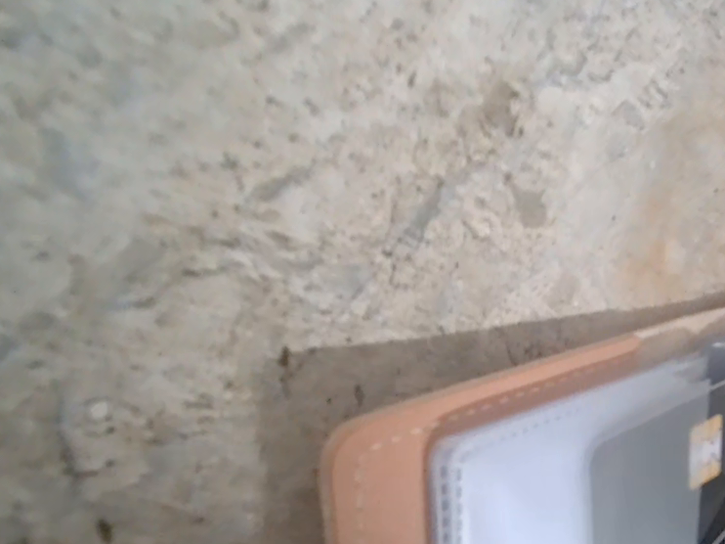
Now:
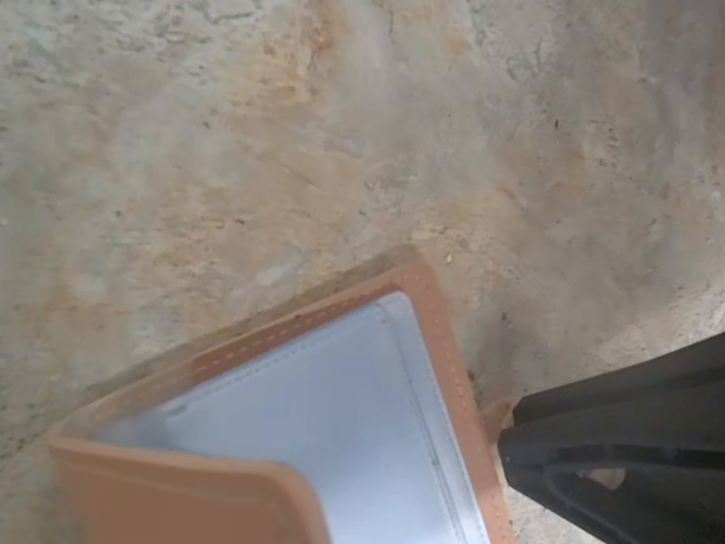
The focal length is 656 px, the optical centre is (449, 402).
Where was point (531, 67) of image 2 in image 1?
out of view
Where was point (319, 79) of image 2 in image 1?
out of view
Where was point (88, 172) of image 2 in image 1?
[712, 141]
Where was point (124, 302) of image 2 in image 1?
[688, 281]
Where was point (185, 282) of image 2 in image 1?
out of view
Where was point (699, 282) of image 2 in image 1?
out of view
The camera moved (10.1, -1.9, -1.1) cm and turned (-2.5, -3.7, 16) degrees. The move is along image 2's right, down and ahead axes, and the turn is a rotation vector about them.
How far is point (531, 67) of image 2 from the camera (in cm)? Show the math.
Same point in image 1: out of view, so can't triangulate
Depth ~ 16.9 cm
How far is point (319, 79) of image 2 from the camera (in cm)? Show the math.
Same point in image 1: out of view, so can't triangulate
Depth ~ 13.8 cm
